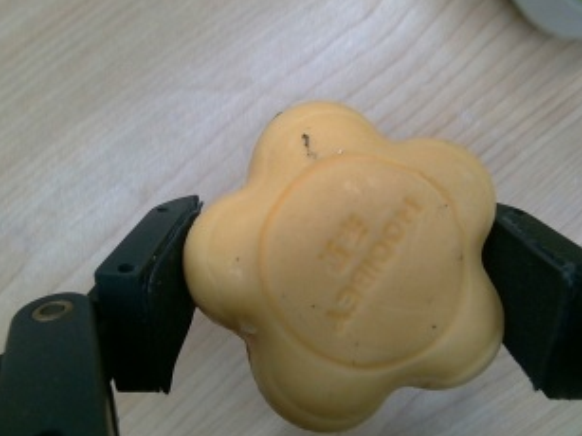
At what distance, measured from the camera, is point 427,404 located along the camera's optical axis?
151mm

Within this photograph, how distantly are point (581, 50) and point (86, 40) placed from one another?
0.175 metres

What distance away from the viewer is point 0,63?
5.64 inches

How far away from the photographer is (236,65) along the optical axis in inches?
5.69

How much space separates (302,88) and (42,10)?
94 mm

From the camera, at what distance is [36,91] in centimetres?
14.4

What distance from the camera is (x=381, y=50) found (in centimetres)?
14.5

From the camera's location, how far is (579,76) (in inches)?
5.77

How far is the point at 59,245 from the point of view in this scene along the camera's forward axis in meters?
0.147

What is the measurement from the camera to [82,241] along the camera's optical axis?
0.147 meters

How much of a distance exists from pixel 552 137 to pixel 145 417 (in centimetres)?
18.0

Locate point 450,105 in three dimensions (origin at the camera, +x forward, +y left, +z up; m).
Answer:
(0.146, -0.057, 0.040)

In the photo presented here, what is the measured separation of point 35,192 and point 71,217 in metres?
0.015

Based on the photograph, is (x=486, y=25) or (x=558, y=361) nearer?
(x=558, y=361)

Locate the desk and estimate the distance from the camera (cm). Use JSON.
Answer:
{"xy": [33, 107], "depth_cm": 14.4}

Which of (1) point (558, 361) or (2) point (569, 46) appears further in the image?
(2) point (569, 46)

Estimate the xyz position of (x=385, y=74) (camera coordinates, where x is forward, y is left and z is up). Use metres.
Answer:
(0.145, -0.034, 0.051)
